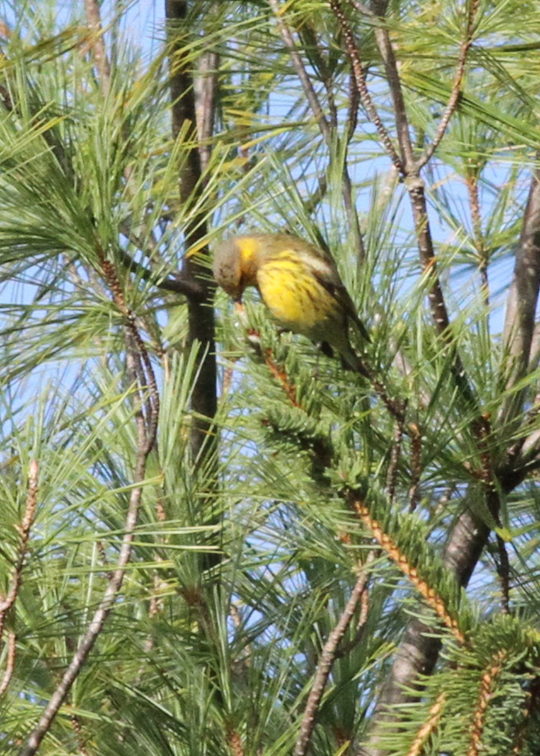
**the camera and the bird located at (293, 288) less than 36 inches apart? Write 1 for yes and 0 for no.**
0

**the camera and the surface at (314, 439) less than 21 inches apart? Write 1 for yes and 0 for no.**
0

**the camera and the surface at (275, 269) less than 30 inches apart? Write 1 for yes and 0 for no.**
0

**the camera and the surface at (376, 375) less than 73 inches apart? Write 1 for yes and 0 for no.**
1

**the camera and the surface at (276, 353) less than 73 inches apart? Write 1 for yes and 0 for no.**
1

